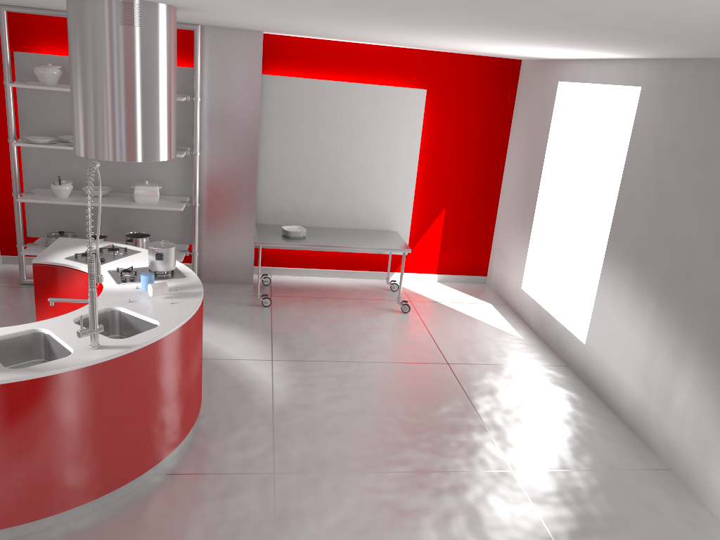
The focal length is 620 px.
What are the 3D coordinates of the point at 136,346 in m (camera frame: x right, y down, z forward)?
(-1.15, 0.39, 3.19)

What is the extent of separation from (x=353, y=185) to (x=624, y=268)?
9.84 ft

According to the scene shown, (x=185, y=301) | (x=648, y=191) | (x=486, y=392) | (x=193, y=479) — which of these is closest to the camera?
(x=193, y=479)

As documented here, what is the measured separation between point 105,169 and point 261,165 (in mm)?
1551

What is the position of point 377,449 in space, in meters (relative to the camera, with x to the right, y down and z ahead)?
(0.12, 1.17, 4.05)

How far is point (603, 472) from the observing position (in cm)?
404

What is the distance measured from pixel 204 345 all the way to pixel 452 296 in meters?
2.98

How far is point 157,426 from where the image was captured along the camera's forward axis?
3481 mm

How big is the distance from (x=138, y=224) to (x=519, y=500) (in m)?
4.69

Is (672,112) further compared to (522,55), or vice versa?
(522,55)

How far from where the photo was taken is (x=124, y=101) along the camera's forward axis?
3781 mm

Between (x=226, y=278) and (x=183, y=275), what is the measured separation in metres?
2.51

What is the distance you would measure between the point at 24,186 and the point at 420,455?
15.7 ft

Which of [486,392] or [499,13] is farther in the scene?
[486,392]

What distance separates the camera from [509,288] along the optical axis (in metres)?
6.90

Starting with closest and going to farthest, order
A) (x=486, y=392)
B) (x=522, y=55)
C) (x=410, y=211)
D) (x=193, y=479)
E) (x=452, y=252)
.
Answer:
1. (x=193, y=479)
2. (x=486, y=392)
3. (x=522, y=55)
4. (x=410, y=211)
5. (x=452, y=252)

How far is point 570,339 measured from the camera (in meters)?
5.51

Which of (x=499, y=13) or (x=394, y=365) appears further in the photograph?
(x=394, y=365)

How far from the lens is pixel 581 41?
11.9 ft

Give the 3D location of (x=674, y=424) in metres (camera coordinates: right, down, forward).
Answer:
(2.07, 1.02, 4.11)

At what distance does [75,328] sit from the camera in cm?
333

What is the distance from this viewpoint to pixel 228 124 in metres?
6.26

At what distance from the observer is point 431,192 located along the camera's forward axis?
7.16 meters
